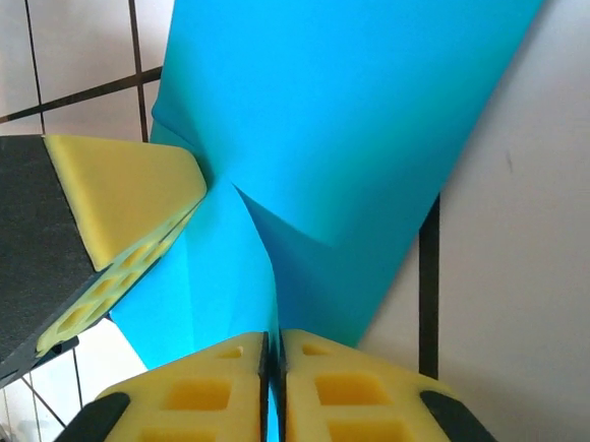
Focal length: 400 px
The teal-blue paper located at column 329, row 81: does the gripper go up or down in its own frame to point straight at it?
Up
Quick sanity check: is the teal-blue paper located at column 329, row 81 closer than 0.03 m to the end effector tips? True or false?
False
